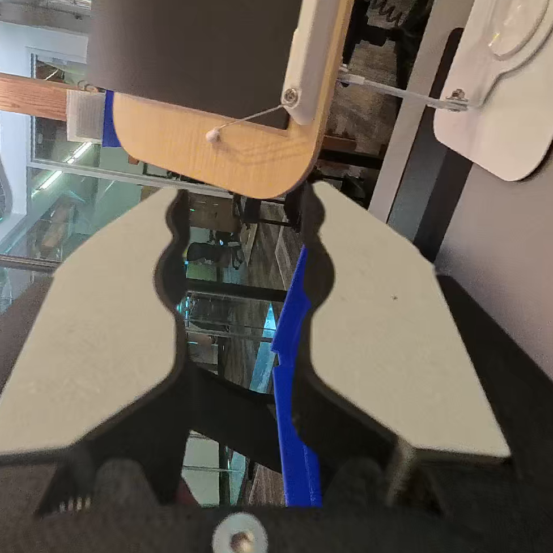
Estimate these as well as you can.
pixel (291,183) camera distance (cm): 32.5
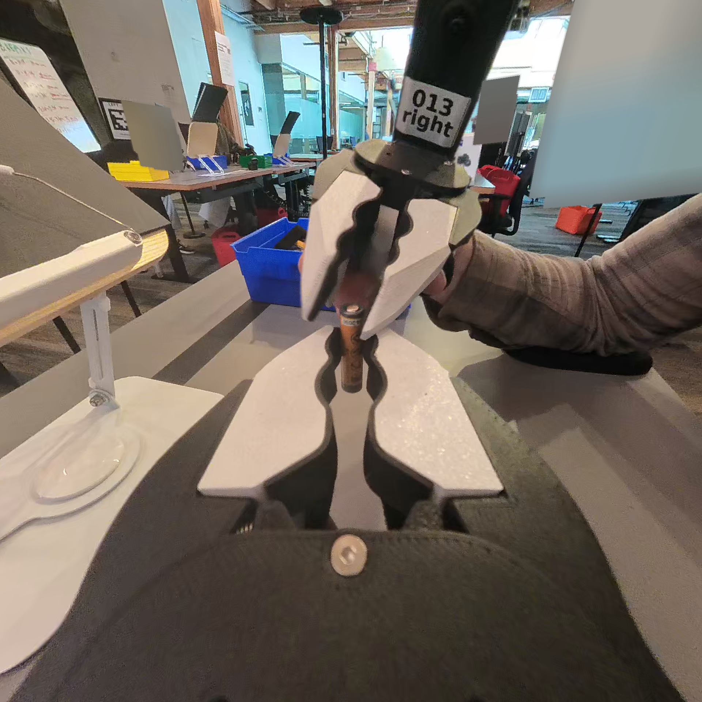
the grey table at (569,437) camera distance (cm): 29.8
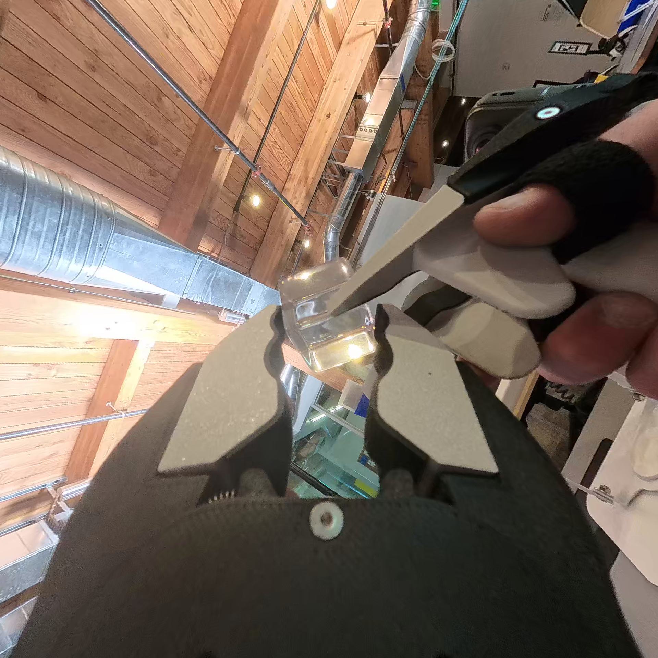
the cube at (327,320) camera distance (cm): 11.6
